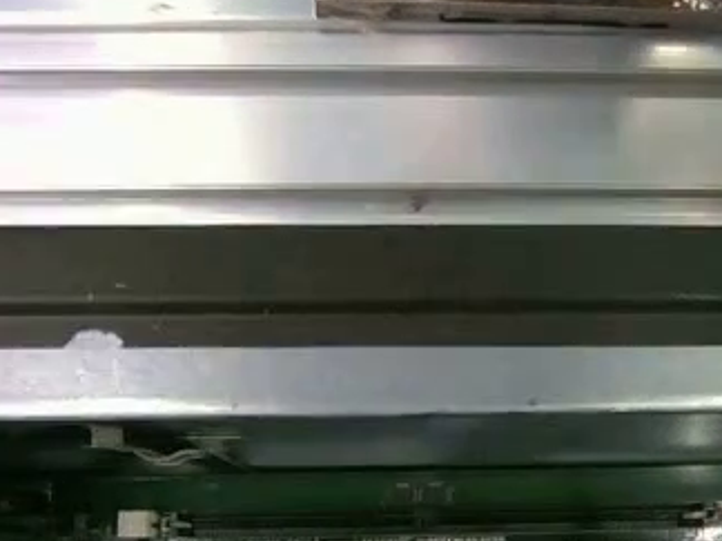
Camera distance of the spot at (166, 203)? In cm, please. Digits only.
28.5

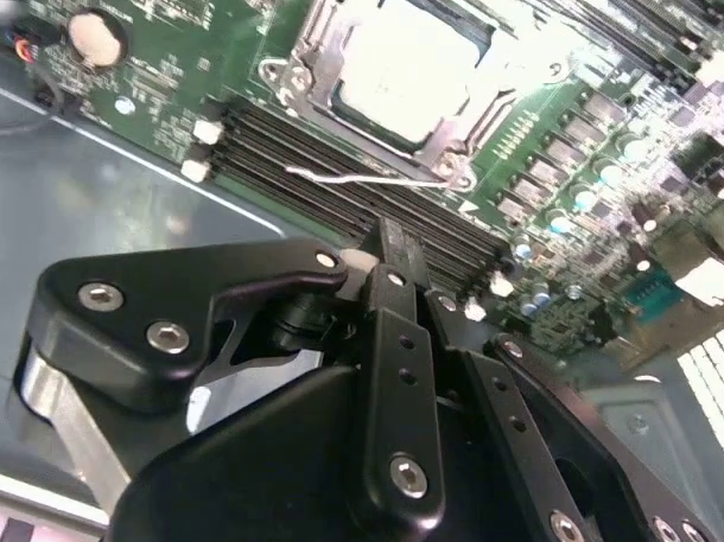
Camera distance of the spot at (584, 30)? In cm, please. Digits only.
16.7

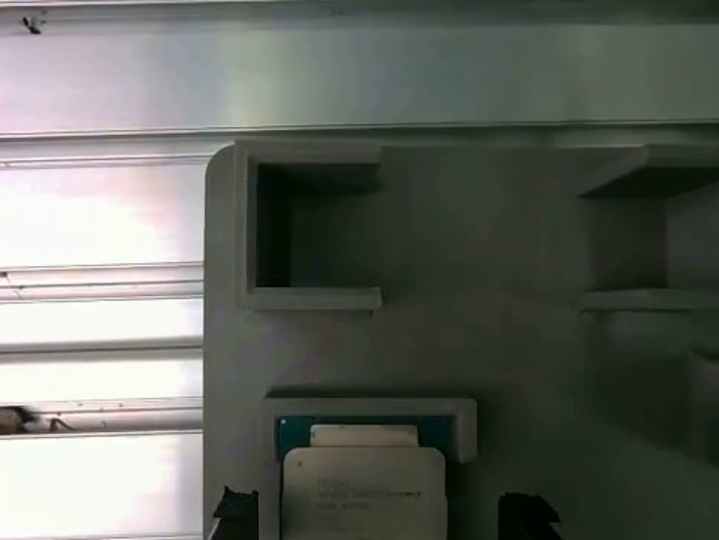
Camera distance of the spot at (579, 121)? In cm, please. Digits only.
18.2

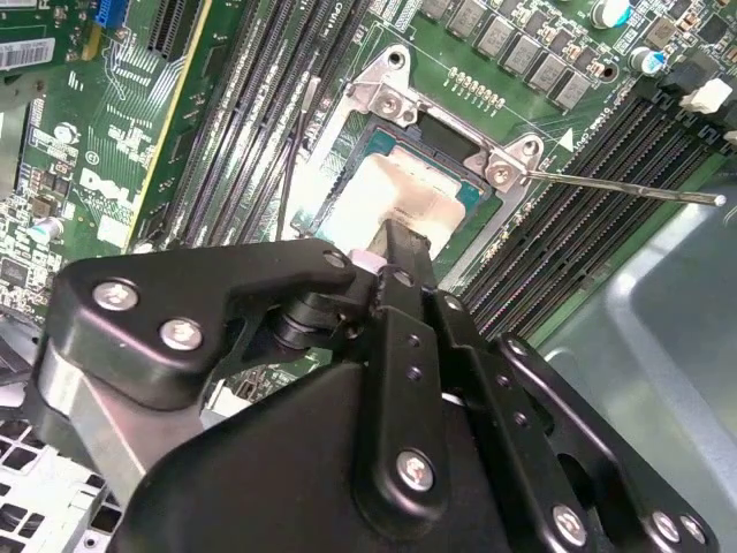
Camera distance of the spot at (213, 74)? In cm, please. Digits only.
14.8

